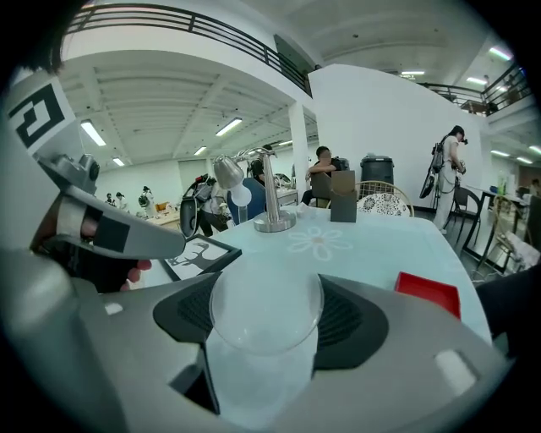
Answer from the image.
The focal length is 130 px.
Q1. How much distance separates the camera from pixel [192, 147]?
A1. ~4.21 m

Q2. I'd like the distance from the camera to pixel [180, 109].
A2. ~1.93 m

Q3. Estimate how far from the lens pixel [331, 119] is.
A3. ~2.33 m

